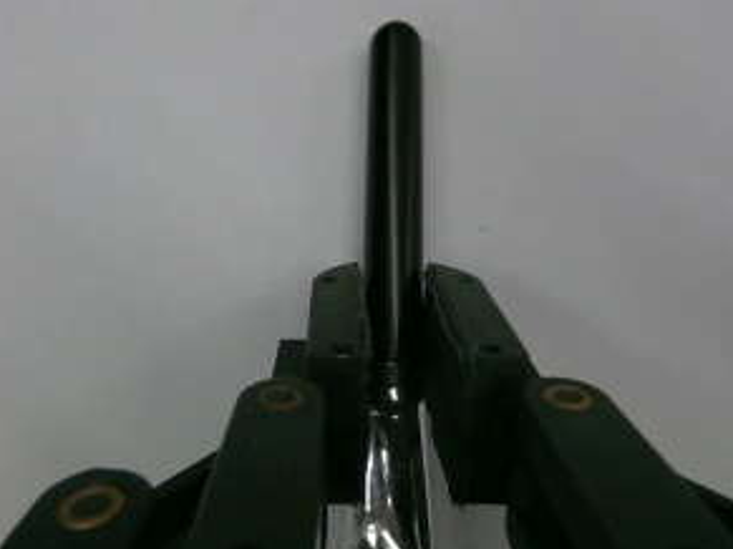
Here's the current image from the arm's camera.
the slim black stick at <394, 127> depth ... 9.5 cm.
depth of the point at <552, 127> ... 12.5 cm.
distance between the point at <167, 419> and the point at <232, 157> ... 5.7 cm.
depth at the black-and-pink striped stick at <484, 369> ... Not found.
